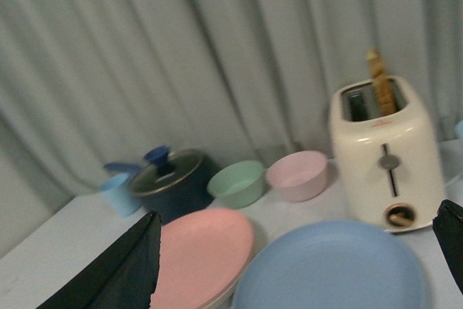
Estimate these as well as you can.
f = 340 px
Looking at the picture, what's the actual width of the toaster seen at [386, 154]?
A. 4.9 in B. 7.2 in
A
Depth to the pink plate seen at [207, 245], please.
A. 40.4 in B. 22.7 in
B
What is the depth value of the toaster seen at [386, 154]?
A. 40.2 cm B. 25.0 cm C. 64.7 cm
A
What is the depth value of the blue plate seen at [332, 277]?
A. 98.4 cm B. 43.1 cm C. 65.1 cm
B
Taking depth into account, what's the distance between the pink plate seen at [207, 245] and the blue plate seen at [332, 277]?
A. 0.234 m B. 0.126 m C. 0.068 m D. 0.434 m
A
